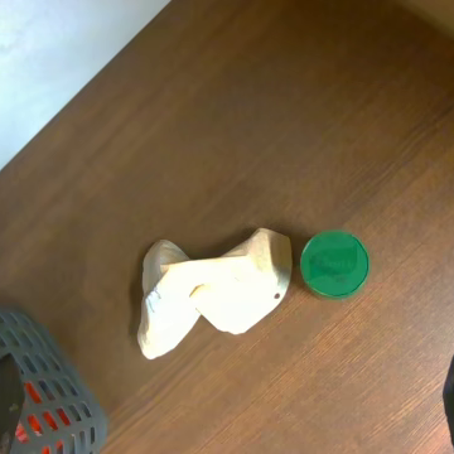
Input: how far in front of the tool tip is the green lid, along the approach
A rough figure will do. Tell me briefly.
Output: Estimated 28 centimeters.
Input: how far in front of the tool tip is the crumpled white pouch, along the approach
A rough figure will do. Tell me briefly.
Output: Estimated 31 centimeters.
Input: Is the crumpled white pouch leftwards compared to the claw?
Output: yep
